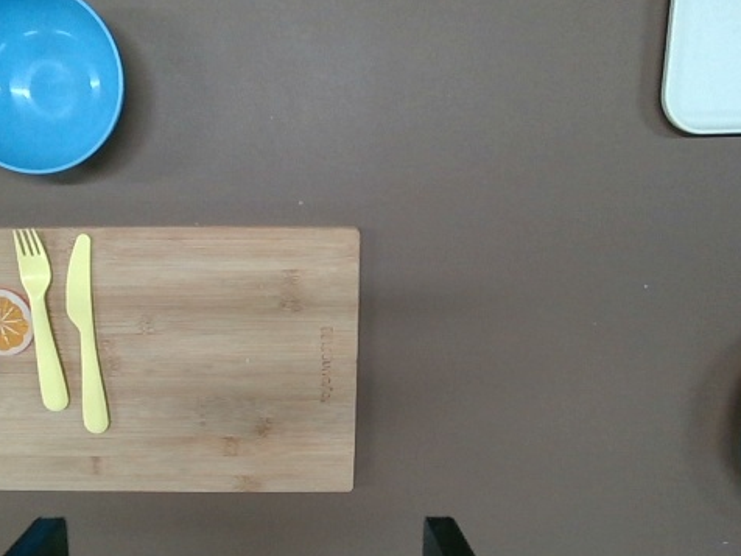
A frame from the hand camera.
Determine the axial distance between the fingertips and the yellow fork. ~34.3 centimetres
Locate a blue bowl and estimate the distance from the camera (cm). (30, 75), 46.9 centimetres
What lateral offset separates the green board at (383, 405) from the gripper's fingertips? Green board not visible
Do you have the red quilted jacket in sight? No
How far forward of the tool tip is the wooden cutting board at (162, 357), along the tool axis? ~35.3 centimetres
